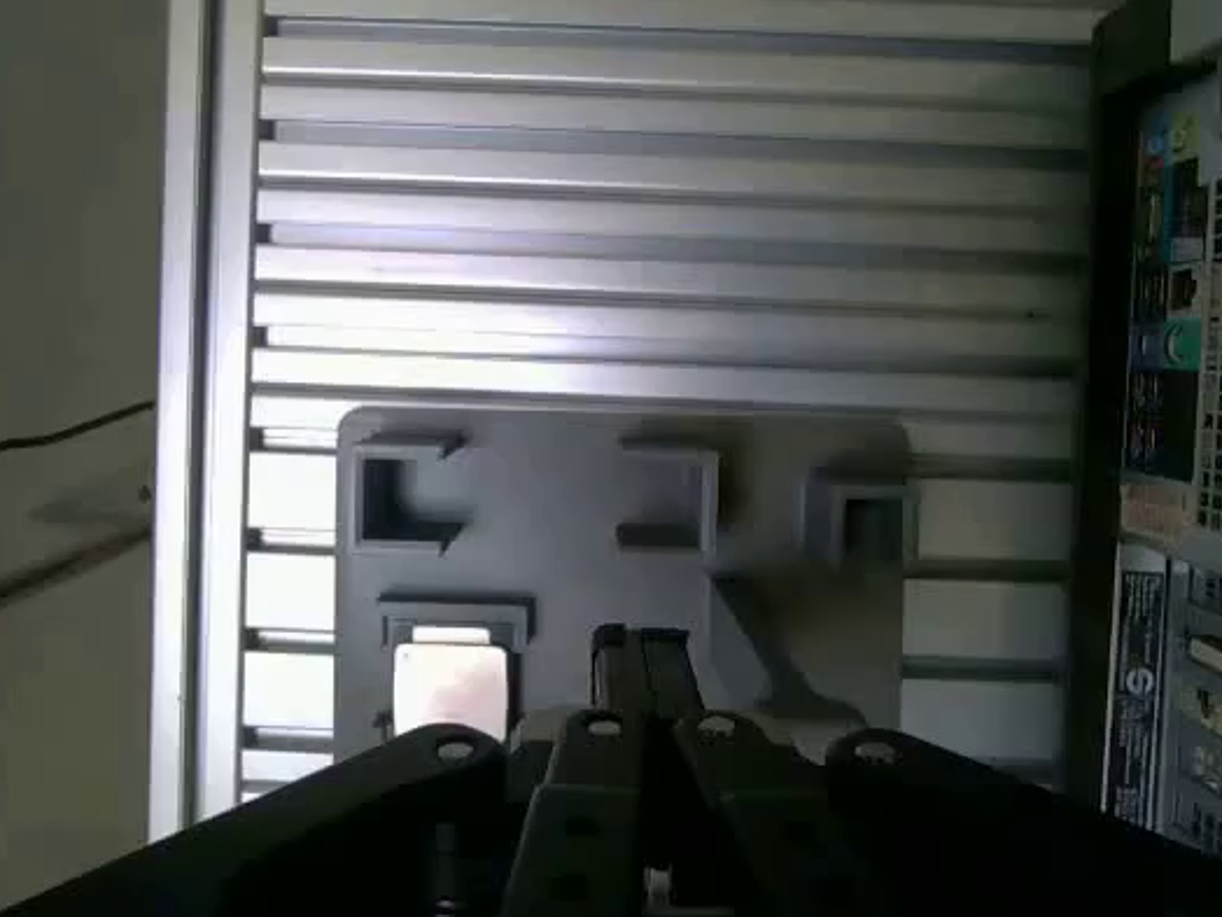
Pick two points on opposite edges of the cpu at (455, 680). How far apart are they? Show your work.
Physical span ≈ 4.4 cm
Edges: (393, 676), (511, 685)
Span in the image = √((511 - 393)² + (685 - 676)²) = 118 px
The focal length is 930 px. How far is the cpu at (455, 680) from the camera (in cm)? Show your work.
Depth = focal length · physical span / span in the image = 930 · 4.4 / 118 = 34.7 cm
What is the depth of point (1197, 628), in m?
0.32
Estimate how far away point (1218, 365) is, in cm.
28.7
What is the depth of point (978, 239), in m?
0.35
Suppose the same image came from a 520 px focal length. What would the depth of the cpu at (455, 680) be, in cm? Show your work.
Depth = focal length · physical span / span in the image = 520 · 4.4 / 118 = 19.4 cm
